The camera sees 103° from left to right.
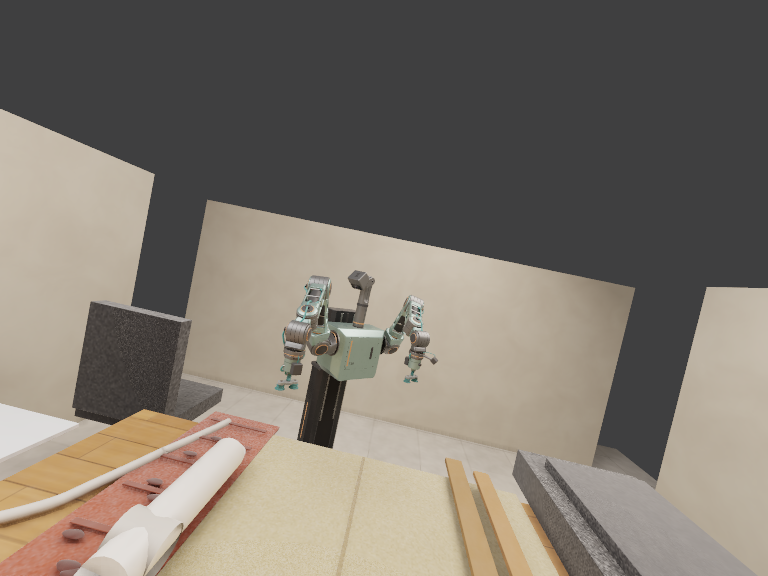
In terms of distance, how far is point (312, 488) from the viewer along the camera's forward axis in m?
1.04

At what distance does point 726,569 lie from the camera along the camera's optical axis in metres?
0.85

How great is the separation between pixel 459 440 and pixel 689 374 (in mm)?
1958

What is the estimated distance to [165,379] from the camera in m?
1.52

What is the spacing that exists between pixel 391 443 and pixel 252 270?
88.10 inches

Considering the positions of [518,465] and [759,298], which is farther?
[759,298]

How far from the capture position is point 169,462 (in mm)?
1013

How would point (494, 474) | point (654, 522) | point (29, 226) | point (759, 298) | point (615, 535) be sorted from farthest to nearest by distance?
point (494, 474), point (759, 298), point (29, 226), point (654, 522), point (615, 535)

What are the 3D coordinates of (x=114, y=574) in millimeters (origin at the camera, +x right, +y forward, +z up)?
(-509, 582, -541)

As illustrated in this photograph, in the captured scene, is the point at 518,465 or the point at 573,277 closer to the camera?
the point at 518,465

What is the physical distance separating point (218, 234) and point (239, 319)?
0.94 m

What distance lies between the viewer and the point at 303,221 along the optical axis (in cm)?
324.8

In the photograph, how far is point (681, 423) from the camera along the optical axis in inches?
85.38

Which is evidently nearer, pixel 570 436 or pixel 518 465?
pixel 518 465

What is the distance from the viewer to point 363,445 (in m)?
2.71

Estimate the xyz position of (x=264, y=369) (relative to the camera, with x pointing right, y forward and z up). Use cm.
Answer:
(-128.6, 331.7, -87.7)

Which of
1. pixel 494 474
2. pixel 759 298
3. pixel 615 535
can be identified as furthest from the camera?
pixel 494 474

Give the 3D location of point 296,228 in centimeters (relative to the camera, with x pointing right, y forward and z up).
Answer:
(-92.4, 325.5, 62.8)

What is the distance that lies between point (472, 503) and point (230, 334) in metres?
3.00

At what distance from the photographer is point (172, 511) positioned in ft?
2.35

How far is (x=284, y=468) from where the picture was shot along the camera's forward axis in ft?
3.62

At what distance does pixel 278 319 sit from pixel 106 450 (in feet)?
7.51

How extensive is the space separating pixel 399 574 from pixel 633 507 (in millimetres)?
855
